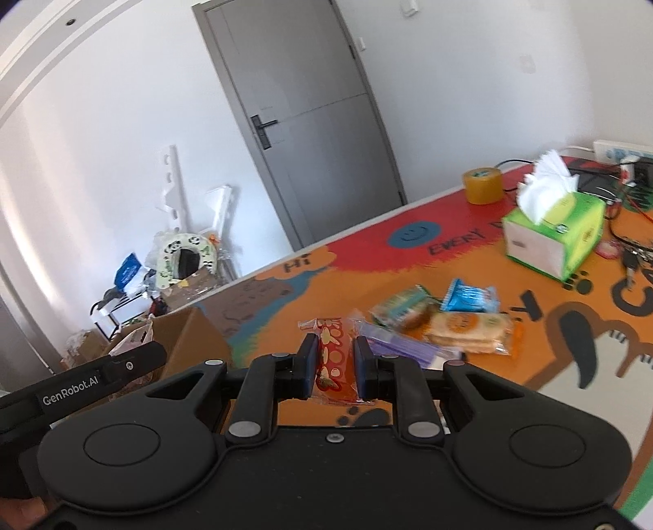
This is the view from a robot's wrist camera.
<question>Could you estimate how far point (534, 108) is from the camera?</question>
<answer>About 25.6 inches.</answer>
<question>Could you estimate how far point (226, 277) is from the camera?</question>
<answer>About 73.3 inches.</answer>
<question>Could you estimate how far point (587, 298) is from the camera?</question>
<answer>About 9.7 inches.</answer>
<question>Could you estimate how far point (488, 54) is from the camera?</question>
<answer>About 27.2 inches.</answer>
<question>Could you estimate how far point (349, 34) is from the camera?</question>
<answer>About 60.3 inches.</answer>
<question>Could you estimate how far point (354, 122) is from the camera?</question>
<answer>About 71.4 inches.</answer>
